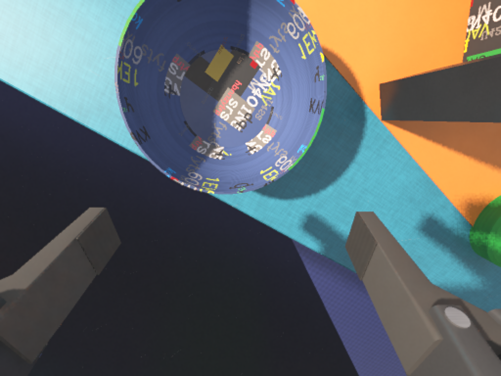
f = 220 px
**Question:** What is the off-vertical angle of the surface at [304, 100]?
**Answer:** 25 deg.

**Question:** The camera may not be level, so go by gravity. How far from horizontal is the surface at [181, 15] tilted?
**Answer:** 63 deg.

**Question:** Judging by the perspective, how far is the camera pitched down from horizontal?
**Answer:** 72 deg.

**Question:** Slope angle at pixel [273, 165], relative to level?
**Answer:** 70 deg.

